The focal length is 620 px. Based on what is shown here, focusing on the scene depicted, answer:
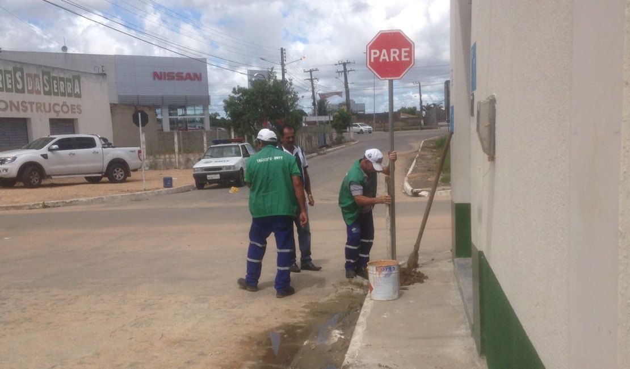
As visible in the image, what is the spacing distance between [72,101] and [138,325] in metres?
25.7

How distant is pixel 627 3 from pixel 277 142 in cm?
595

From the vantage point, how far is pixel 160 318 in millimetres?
6098

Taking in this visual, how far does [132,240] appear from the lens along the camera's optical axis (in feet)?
34.7

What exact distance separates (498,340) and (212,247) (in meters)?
6.64

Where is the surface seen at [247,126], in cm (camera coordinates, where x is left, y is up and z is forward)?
(416, 360, 3844)

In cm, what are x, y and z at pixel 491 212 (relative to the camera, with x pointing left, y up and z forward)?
(-106, -17, 373)

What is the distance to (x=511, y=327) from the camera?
306cm

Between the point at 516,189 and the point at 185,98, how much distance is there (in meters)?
66.8

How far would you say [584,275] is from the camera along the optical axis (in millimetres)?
1843

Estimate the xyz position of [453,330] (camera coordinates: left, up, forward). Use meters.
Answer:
(-1.18, -1.24, 5.27)

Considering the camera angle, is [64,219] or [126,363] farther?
[64,219]

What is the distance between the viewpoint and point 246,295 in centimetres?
690

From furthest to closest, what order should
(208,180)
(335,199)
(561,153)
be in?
(208,180)
(335,199)
(561,153)

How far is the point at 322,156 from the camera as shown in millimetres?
40781

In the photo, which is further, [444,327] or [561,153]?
[444,327]

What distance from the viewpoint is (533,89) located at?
99.9 inches

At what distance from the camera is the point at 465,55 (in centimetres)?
651

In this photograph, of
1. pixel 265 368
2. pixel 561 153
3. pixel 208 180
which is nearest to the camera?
pixel 561 153

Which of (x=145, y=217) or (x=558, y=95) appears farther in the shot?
(x=145, y=217)

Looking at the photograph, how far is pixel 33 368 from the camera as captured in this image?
4.80 metres

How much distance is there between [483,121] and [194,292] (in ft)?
14.5

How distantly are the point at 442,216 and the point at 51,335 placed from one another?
8187mm
